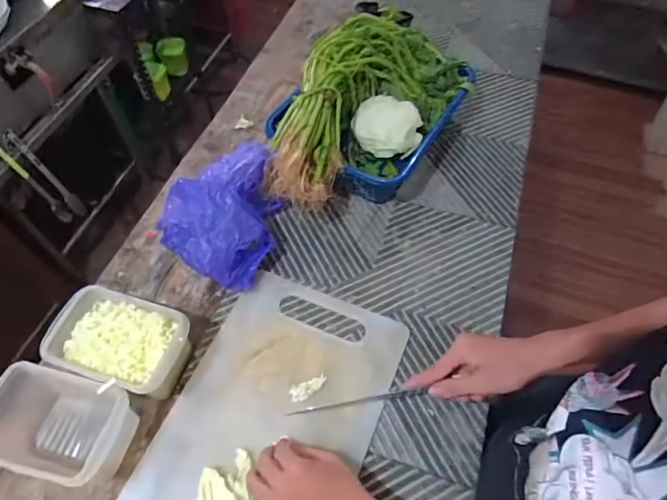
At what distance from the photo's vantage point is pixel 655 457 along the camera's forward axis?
352 mm

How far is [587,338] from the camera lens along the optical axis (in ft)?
1.665

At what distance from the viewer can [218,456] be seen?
1.869 ft

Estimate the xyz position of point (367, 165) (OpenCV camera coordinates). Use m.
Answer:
(0.061, -0.149, 0.817)

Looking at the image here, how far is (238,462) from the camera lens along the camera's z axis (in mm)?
555

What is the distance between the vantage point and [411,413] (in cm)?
60.0

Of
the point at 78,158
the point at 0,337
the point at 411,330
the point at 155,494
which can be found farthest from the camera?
the point at 78,158

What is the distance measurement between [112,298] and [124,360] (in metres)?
0.092

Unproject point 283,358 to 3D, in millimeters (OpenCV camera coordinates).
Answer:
(-69, 150, 636)

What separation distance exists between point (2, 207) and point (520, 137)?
1246mm

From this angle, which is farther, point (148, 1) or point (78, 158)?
point (148, 1)

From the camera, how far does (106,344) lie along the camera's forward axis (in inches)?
22.32

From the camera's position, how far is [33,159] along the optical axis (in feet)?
3.935

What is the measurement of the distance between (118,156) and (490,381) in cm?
151.8

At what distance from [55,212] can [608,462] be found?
1364 millimetres

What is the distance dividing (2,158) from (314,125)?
922 millimetres

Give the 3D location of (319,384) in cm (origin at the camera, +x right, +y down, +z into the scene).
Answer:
(-1.9, 17.8, 61.0)

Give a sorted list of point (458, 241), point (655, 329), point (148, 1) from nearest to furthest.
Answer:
point (655, 329) → point (458, 241) → point (148, 1)

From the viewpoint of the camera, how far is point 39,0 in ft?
4.153

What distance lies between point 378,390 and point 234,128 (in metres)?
0.564

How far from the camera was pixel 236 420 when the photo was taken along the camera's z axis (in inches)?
23.16

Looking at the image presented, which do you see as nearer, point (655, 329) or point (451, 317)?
point (655, 329)
